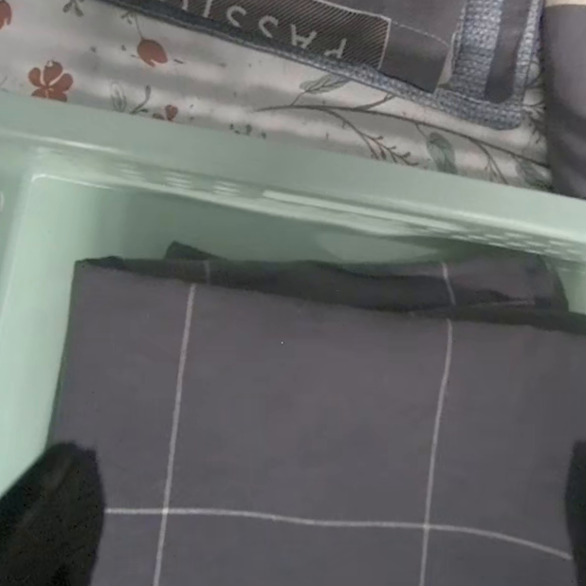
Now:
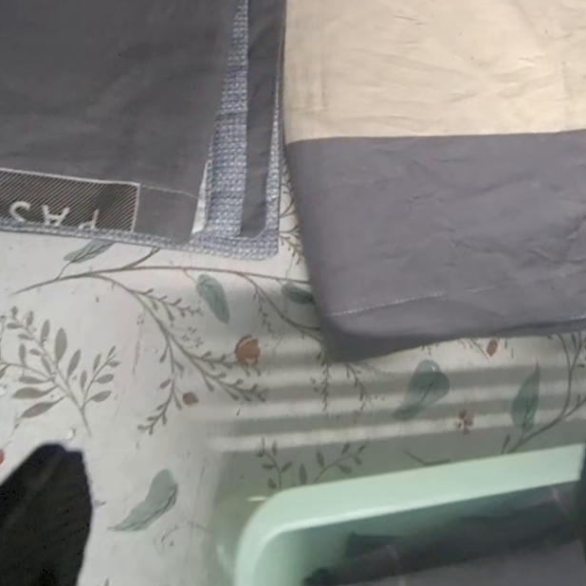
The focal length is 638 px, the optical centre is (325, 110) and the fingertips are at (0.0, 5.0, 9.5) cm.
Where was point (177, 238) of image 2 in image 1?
[418, 88]
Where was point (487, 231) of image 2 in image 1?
out of view
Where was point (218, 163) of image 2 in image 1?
[470, 14]
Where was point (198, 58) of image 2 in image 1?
out of view
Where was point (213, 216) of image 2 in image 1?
[459, 71]
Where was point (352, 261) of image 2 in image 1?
out of view
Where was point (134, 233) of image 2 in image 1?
[373, 73]
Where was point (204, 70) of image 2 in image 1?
out of view
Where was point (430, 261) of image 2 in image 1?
out of view
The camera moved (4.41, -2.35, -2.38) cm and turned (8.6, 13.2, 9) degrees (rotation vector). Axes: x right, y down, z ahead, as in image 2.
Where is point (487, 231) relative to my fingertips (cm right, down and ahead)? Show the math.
Match in image 1: out of view, so can't triangulate
Depth ~ 32.5 cm
Right of the camera ~ 8.3 cm
Down from the camera ~ 5.8 cm
From the fingertips = (right, down, depth) - fingertips = (8.3, 5.8, 32.5) - (0.0, 5.0, 9.5) = (8.3, 0.8, 23.0) cm
Between the fingers? no
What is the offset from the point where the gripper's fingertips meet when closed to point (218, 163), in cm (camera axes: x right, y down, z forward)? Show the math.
Match in image 1: (470, 14)
Lens distortion: small
With the camera's turn undone = (470, 14) rotated by (-8.6, -13.2, -9) degrees = (311, 102)
Shift in x = 311 - 218 = 93 px
Pixels from centre = 311 - 325 = -14 px
Depth = (focal length * move right - pixels from centre * move ahead) / shift = (638 * 4.41 - (-14) * (-2.38)) / 93 = (2813.58 - 33.32) / 93 = 2780.26 / 93 = 29.9 cm
Right of the camera ~ -5.0 cm
Down from the camera ~ 2.3 cm
From the fingertips = (right, down, depth) - fingertips = (-5.0, 2.3, 29.9) - (0.0, 5.0, 9.5) = (-5.0, -2.7, 20.4) cm
Between the fingers? no
